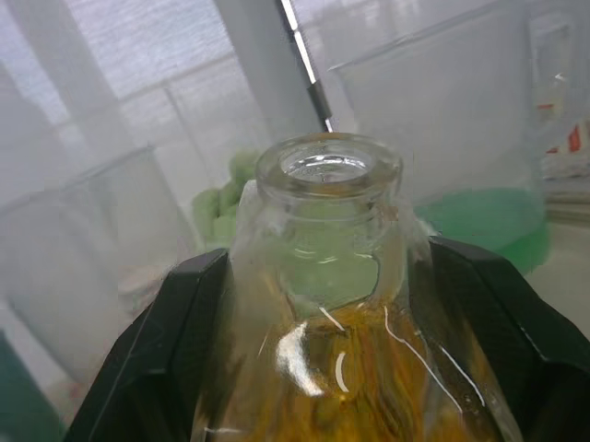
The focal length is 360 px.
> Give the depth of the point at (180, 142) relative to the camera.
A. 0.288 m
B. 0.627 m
B.
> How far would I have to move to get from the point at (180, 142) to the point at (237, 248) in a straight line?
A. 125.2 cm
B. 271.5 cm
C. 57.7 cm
C.
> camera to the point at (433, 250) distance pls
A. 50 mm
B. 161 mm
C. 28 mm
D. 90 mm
D.
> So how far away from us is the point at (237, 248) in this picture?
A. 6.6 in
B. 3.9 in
B.
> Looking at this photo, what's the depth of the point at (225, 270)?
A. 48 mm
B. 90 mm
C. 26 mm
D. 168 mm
B.
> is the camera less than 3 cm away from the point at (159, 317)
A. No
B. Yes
A.
